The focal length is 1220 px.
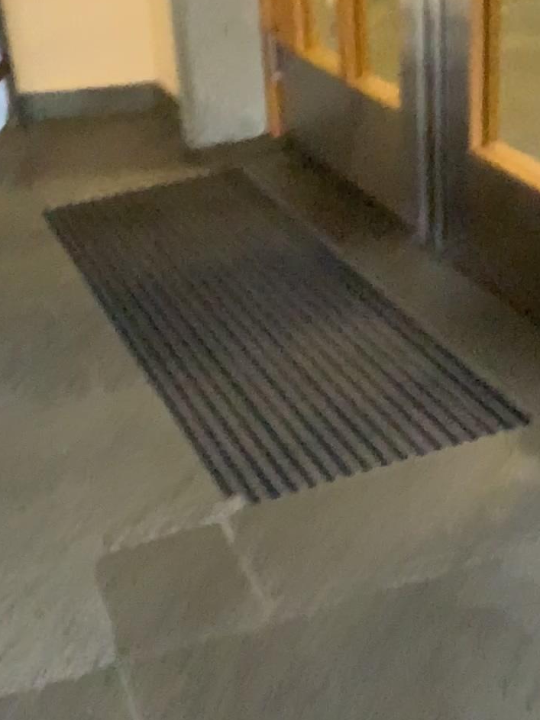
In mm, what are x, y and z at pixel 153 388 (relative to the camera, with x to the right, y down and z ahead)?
(-254, 63, 2674)

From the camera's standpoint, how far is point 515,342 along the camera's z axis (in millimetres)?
2737

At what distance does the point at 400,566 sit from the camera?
209 centimetres

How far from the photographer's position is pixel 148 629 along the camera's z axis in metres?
1.99

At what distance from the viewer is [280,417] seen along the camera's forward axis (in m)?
2.53

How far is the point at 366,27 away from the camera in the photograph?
10.7 ft

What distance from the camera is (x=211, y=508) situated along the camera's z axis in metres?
2.27

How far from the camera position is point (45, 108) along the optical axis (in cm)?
448

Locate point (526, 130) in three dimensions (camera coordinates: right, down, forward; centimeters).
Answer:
(81, -72, 390)

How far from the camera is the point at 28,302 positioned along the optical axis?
3.13m

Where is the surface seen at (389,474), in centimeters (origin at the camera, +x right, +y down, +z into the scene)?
(22, 22, 232)

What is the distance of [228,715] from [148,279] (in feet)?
5.21

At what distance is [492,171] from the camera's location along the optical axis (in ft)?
9.37
